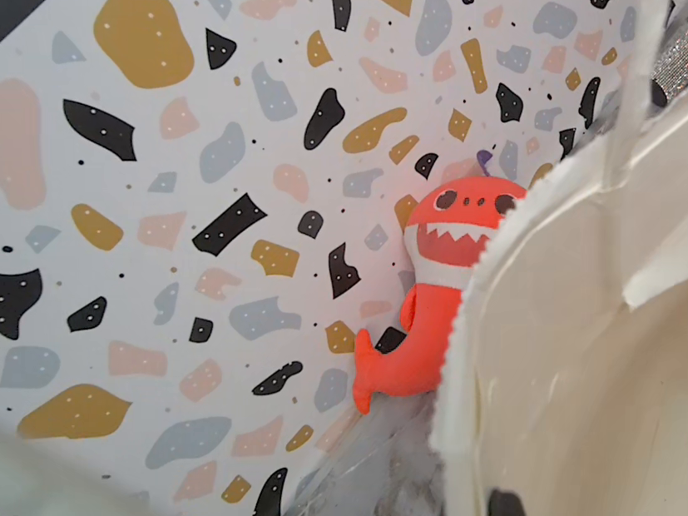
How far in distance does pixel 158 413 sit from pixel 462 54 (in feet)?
1.259

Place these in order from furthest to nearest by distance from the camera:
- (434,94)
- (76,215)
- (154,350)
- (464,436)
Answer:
(434,94)
(154,350)
(76,215)
(464,436)

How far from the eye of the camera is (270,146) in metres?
0.473

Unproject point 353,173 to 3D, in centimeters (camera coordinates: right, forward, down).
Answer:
(1.3, 50.5, -7.0)

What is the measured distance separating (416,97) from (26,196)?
293 millimetres

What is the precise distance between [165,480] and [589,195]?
19.40 inches

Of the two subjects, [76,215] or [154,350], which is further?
[154,350]

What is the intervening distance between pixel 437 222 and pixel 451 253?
34 mm

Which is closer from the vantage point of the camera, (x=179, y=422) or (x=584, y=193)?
(x=584, y=193)

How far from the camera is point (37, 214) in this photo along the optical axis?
42.8 cm

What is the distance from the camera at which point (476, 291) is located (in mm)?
81

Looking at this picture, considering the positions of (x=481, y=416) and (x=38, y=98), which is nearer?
(x=481, y=416)

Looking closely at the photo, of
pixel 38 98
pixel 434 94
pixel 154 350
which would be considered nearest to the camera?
pixel 38 98

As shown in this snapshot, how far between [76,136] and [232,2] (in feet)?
0.442

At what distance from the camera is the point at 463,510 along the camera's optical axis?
7.4 cm

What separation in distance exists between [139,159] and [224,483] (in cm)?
26.6

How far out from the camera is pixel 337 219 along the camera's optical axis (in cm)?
51.1

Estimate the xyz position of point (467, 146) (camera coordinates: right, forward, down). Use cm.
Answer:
(12.5, 54.1, -10.4)

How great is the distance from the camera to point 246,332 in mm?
507

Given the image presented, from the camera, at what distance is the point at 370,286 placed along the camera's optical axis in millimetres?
541

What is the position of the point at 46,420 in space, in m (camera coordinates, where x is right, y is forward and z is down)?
(-0.195, 0.465, 0.102)

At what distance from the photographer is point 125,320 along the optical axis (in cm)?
46.7

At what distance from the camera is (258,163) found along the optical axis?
0.472 meters
